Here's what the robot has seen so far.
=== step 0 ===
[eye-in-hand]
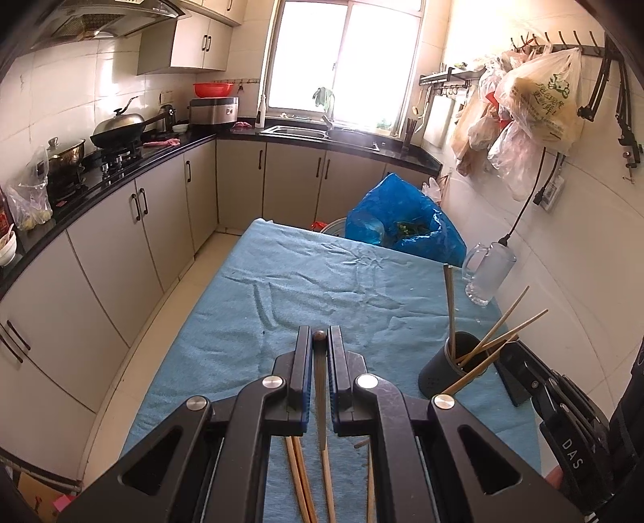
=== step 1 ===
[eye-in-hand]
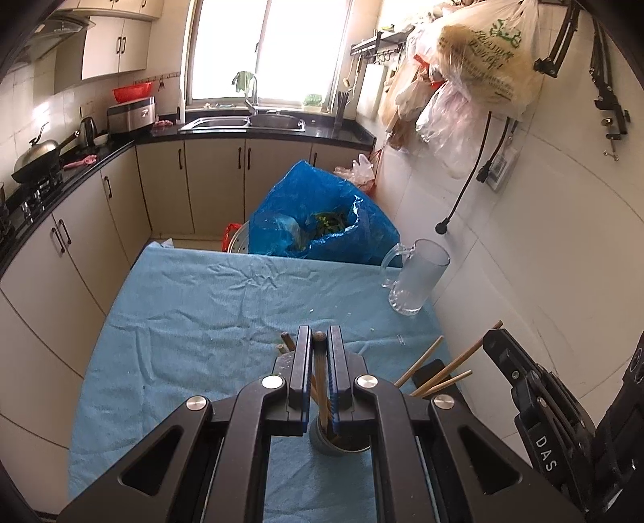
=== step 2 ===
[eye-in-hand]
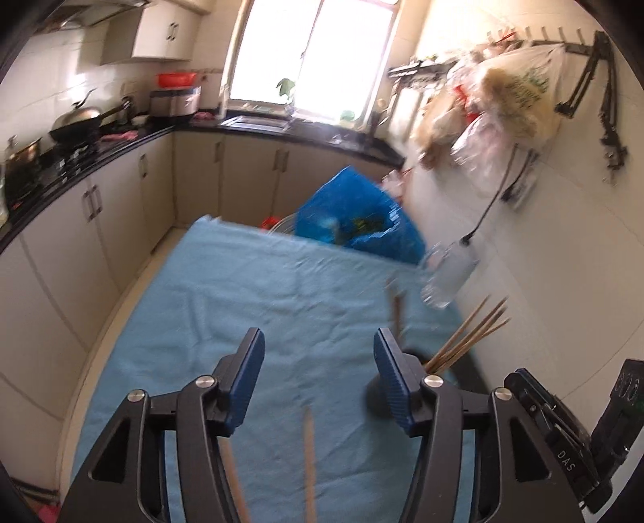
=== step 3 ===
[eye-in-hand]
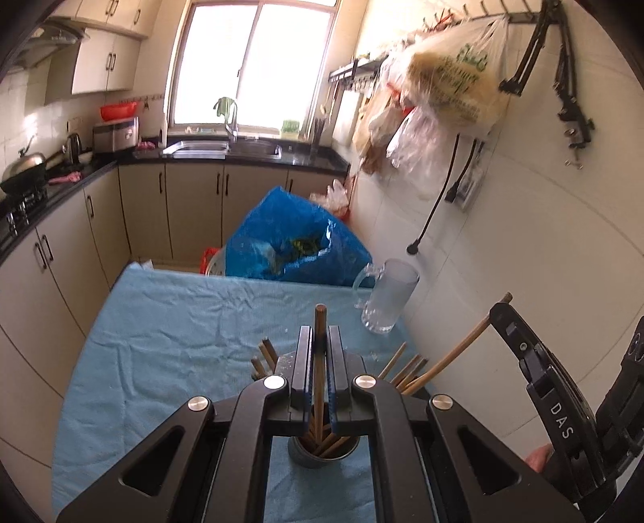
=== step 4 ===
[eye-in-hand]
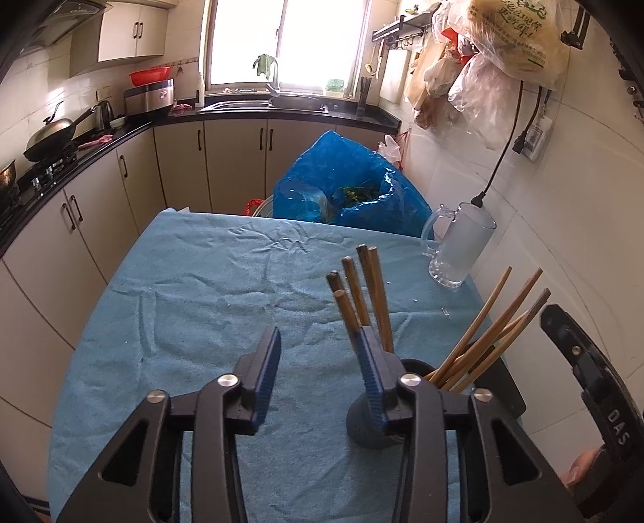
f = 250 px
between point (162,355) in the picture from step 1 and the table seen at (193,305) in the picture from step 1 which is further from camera the table seen at (193,305) in the picture from step 1
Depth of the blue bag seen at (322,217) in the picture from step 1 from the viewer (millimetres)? around 832 millimetres
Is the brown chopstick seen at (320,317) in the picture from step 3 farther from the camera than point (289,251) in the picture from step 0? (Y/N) N
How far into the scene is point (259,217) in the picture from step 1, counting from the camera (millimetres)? around 695 millimetres
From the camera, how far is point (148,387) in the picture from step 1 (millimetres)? around 293 millimetres
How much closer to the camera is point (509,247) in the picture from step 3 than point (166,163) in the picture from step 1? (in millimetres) 780 millimetres
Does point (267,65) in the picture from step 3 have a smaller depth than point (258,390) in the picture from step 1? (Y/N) N
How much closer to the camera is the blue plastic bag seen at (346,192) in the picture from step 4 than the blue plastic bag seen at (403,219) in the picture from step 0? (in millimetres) 137 millimetres
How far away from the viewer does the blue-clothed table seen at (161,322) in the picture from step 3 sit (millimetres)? around 410 millimetres
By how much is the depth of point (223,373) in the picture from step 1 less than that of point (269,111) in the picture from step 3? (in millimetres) 1237 millimetres
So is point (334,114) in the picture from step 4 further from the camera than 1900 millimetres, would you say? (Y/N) N
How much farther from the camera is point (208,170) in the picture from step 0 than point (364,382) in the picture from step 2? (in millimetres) 1029 millimetres
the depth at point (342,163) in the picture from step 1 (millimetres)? around 1319 millimetres
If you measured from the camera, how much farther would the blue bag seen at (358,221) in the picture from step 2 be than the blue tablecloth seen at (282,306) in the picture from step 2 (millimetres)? around 444 millimetres
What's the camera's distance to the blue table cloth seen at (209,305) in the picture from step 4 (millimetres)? around 334 millimetres
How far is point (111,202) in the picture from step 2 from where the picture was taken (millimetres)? around 804 millimetres
